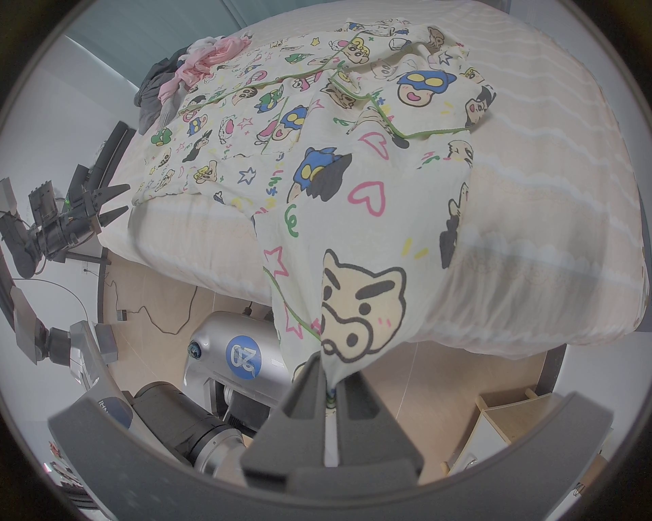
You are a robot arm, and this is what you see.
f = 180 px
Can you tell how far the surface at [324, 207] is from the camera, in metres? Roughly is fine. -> 0.10
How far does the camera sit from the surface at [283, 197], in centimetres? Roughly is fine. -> 13
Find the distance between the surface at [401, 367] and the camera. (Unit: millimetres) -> 471
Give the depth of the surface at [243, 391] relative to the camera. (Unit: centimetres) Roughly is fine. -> 32
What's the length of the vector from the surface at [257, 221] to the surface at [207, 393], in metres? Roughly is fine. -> 0.56
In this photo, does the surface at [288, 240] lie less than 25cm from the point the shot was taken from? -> yes
